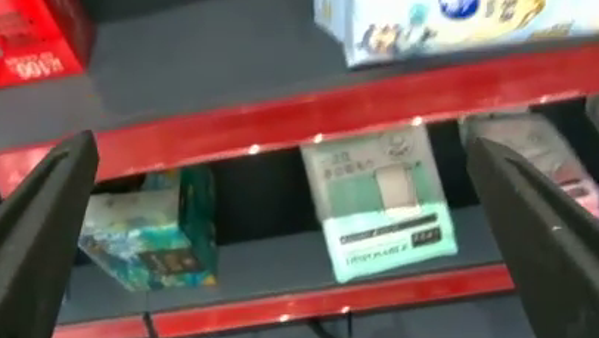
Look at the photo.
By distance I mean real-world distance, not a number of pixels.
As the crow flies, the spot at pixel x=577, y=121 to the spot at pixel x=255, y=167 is 540 mm.
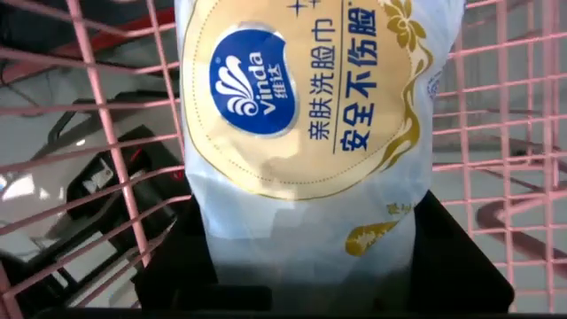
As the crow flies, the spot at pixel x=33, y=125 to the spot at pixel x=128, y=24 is 550 mm.
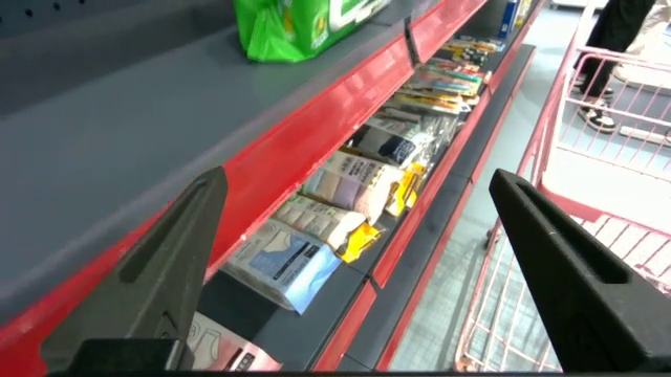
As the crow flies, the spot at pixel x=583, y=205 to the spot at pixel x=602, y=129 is 1765 mm.
